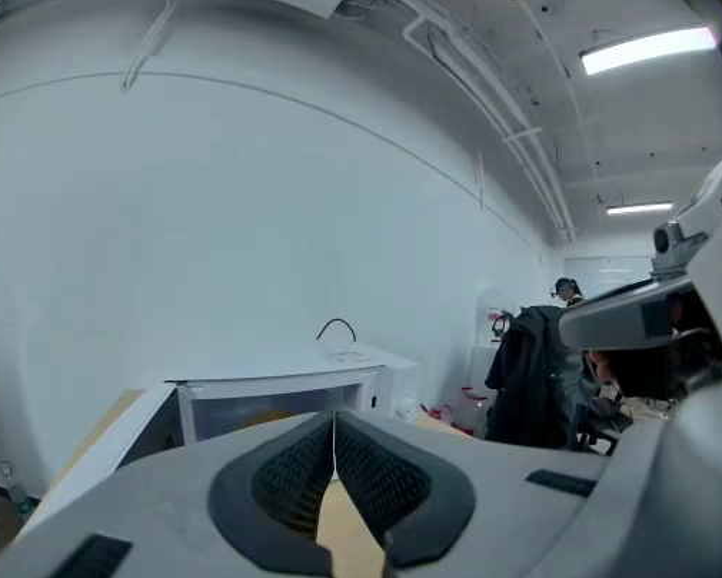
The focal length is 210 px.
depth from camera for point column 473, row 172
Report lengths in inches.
73.3 in
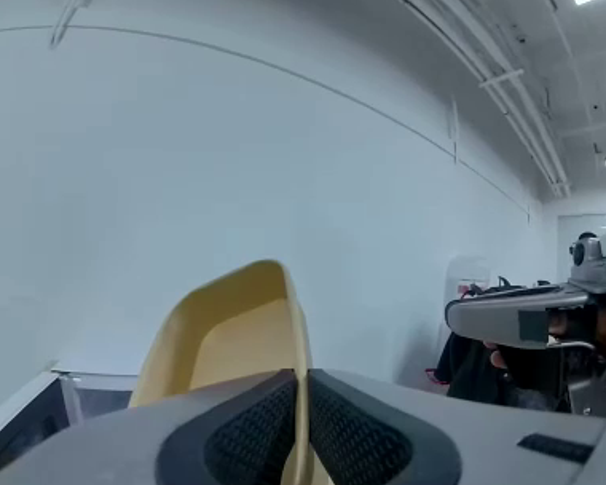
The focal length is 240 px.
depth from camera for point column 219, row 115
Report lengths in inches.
34.6 in
